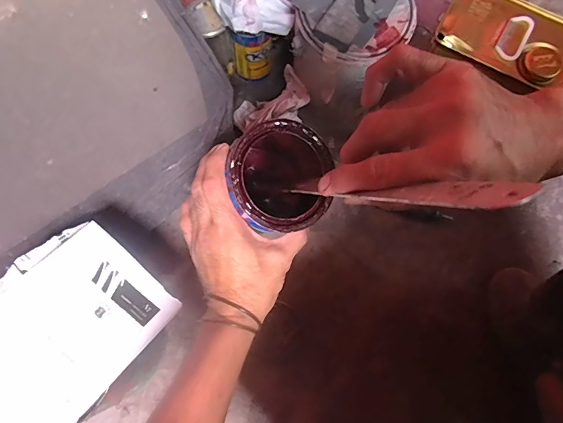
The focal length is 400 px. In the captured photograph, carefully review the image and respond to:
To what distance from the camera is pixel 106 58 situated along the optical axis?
0.470m

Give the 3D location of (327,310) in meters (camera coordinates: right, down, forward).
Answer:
(0.073, 0.157, 0.639)

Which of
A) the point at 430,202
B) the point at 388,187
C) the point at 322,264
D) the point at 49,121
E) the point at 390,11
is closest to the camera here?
the point at 430,202

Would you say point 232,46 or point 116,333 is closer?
point 116,333

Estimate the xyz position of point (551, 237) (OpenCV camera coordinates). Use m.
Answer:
(0.437, 0.042, 0.651)

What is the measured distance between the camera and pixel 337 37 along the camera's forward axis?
0.509 metres

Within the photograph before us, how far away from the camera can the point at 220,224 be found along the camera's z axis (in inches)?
14.11

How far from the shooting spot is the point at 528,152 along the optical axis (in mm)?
248

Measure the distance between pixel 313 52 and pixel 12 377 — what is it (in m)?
0.525

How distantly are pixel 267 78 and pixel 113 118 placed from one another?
352 mm

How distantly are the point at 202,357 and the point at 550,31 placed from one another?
1.738 ft

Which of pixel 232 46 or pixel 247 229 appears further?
pixel 232 46

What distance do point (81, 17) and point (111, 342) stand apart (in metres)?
0.356

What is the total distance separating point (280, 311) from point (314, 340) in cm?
7.0

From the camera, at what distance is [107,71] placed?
0.479 meters

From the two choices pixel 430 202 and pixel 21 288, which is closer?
pixel 430 202

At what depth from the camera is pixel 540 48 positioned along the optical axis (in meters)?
0.471

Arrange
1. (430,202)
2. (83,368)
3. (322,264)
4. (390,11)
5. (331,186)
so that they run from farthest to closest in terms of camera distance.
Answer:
1. (322,264)
2. (390,11)
3. (83,368)
4. (331,186)
5. (430,202)

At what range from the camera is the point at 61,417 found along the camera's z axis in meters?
0.412

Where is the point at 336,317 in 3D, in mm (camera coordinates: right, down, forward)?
(88, 168, 637)

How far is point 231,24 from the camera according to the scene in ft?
1.939

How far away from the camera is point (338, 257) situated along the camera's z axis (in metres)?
0.654

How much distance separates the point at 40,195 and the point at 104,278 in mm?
170
